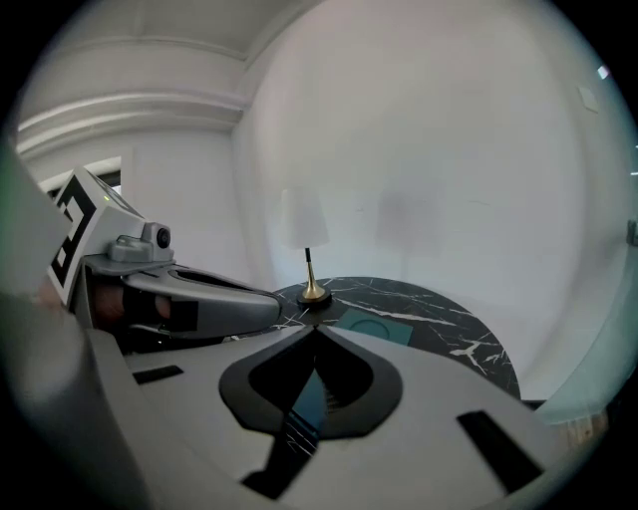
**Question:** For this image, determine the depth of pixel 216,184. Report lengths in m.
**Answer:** 1.206 m

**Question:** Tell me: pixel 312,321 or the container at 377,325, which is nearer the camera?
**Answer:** the container at 377,325

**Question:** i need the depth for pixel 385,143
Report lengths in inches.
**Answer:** 18.2 in

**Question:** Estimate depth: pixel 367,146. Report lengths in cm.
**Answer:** 50.8 cm

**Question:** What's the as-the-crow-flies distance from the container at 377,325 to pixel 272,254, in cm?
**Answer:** 99.8 cm

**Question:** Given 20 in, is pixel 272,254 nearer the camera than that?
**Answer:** no

